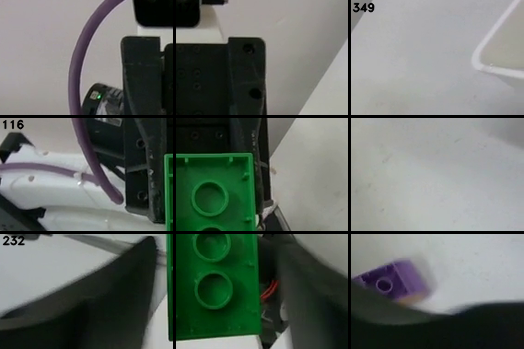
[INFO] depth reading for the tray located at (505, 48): 24.2 cm
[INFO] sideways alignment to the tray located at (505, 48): Right 19.1 cm
